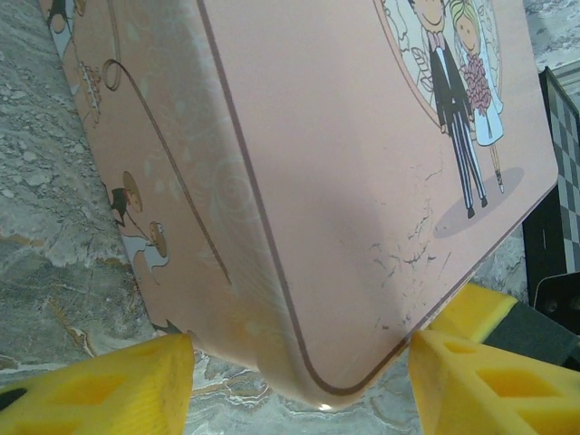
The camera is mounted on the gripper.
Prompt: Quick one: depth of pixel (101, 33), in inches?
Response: About 3.7 inches.

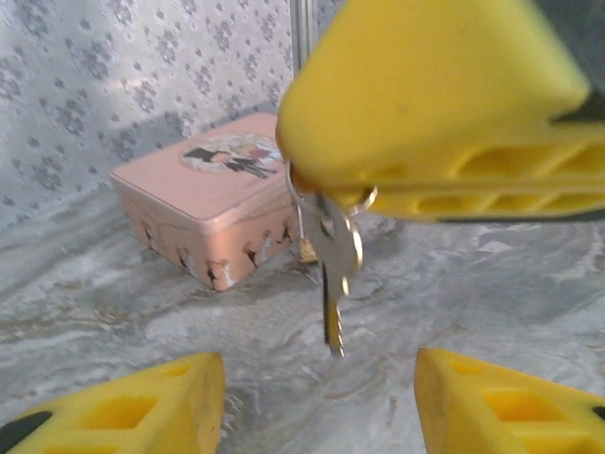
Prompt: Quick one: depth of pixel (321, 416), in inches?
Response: About 11.0 inches.

